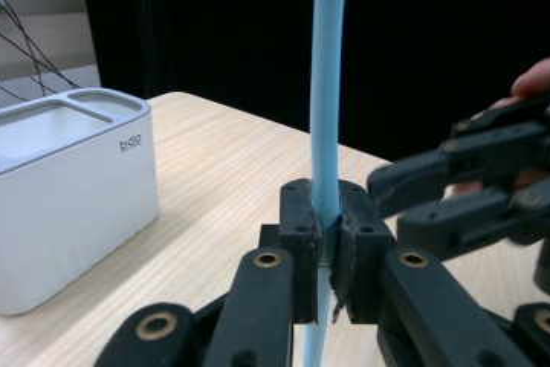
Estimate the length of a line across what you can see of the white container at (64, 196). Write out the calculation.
Physical size: about 15.0 cm
Edge pixels: (64, 94), (64, 288)
Size in the image = 288 - 94 = 194 px
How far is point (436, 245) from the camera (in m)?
0.123
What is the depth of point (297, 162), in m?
0.440
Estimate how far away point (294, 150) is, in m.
0.467
